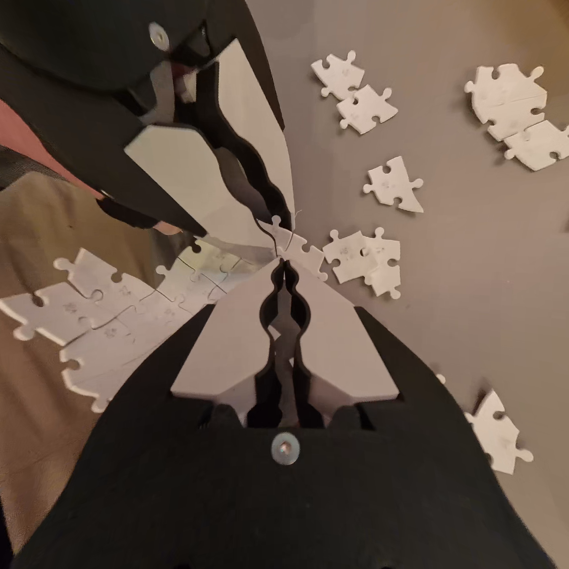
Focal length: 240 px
Please determine how far apart the joined group at (x=511, y=101) and the spot at (x=243, y=122) are. Measure in cm. Digits only.
Answer:
17.2
Please determine how far apart the spot at (x=125, y=117) and the spot at (x=423, y=359) are. Measure in cm. Digits only.
Answer:
17.9
Please determine how far apart the spot at (x=413, y=305) and the spot at (x=472, y=235) are. Measure in cm. Digits only.
Answer:
5.6
Please determine how far apart the spot at (x=470, y=151) and the spot at (x=553, y=79) are. Measure in cm. Digits only.
Answer:
6.7
